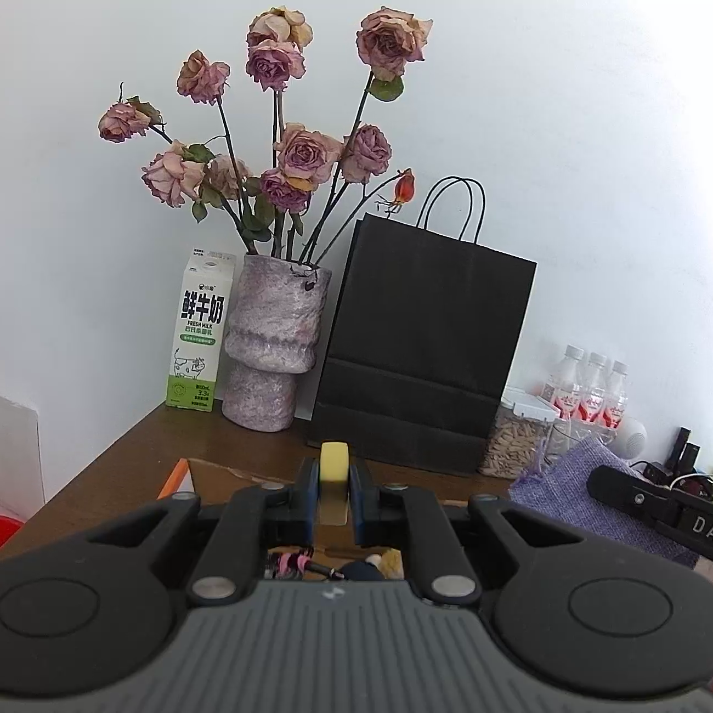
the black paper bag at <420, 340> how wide 10.0 inches, roughly.
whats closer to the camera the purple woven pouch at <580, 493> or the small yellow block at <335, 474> That would be the small yellow block.
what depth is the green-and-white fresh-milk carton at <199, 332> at 22.0 inches, roughly.
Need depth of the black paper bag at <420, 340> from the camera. I'd say 21.4 inches.
